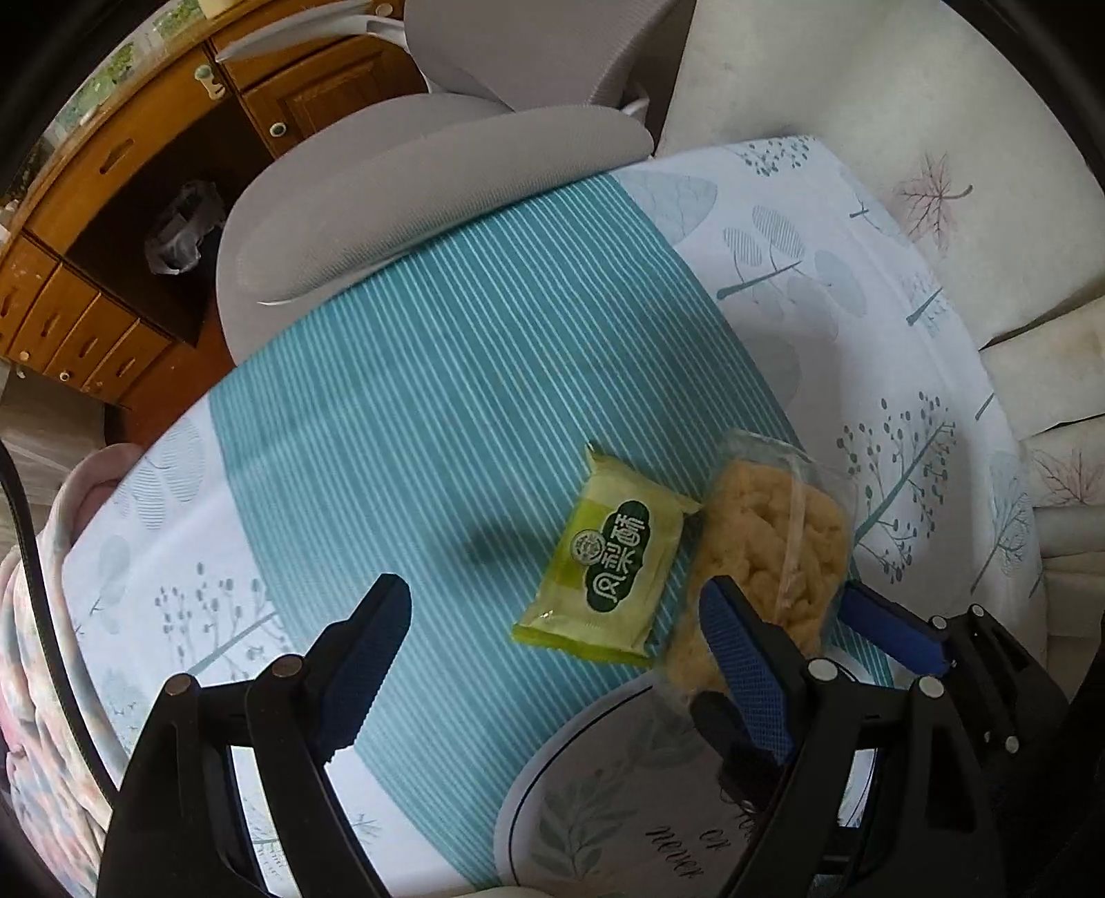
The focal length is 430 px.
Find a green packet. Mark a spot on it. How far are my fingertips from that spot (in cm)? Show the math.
Where the fingertips would meet: at (549, 580), depth ~ 13.1 cm
Green packet: at (592, 609), depth ~ 13.5 cm
Forward = object depth - fingertip depth = 13.5 - 13.1 = 0.4 cm
Right of the fingertips ~ 1.4 cm
Down from the fingertips ~ 1.1 cm
Distance = sqrt(forward**2 + right**2 + down**2) = sqrt(0.4**2 + 1.4**2 + 1.1**2) = 1.8 cm
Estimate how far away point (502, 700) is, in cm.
14.2
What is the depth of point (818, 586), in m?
0.126
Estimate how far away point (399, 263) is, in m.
0.167
